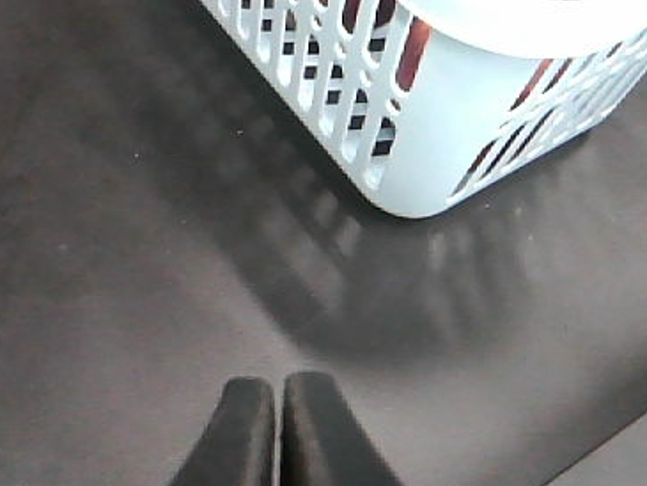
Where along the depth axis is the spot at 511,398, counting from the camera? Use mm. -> 360 millimetres or so.
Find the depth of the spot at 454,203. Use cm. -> 39.3 centimetres, roughly.
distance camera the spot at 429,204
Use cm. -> Estimated at 38.0 centimetres.
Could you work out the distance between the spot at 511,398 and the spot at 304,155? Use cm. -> Roughly 14.2 centimetres in a straight line.
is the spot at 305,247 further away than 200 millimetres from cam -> Yes
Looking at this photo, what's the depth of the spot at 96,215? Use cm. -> The depth is 37.2 centimetres.
